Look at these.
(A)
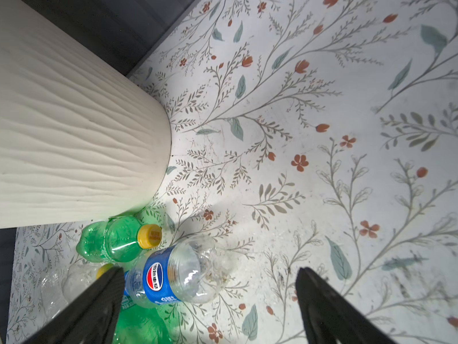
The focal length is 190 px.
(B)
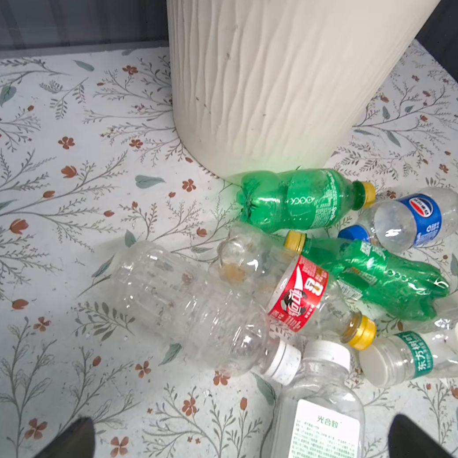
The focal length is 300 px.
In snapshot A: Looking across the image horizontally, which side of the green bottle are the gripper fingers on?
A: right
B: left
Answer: A: right
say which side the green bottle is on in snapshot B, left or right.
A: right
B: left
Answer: A: right
